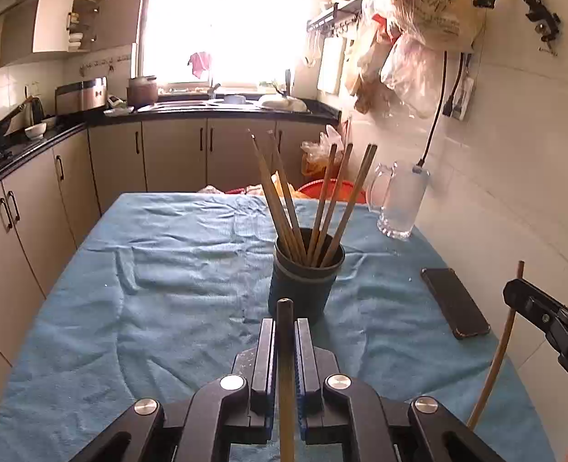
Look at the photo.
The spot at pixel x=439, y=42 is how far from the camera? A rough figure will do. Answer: 0.5m
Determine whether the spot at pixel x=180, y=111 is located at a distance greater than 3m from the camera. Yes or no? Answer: No
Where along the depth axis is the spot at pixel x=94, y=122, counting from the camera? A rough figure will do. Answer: 1.2m
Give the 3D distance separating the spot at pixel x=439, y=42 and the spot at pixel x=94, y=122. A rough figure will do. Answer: 1.6m
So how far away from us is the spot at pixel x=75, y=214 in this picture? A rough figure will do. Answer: 1.2m
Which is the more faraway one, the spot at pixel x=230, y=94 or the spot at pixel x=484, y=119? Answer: The spot at pixel x=230, y=94
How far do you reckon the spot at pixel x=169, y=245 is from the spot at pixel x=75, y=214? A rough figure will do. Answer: 1.2m
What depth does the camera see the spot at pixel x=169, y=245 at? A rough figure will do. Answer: 0.5m
